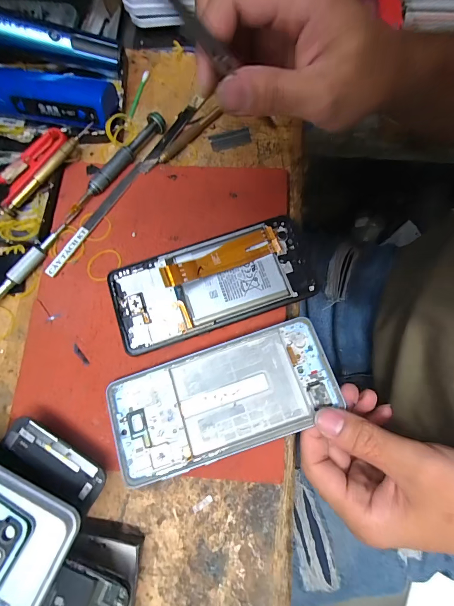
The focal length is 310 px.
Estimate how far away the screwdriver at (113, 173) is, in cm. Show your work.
Edge pixels: (165, 120), (65, 219)
True size across the view ≈ 12.4 cm
Size in the image = sqrt((165 - 65)^2 + (219 - 120)^2) = 141 px
Distance from the camera = focal length * true size / size in the image = 310 * 12.4 / 141 = 27.3 cm
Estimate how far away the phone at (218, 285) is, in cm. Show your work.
Edge pixels: (116, 316), (304, 253)
True size across the view ≈ 15.6 cm
Size in the image = sqrt((304 - 116)^2 + (316 - 253)^2) = 198 px
Distance from the camera = focal length * true size / size in the image = 310 * 15.6 / 198 = 24.4 cm
